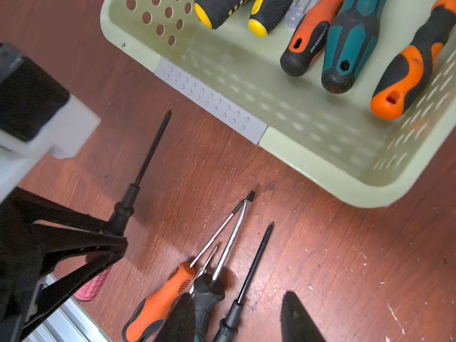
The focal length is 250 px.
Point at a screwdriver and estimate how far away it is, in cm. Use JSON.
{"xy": [354, 29], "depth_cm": 16.1}
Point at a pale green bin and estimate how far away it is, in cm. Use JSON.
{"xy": [354, 144], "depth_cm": 18.3}
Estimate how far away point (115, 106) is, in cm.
26.5
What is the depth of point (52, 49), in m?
0.308
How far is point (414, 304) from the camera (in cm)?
16.7
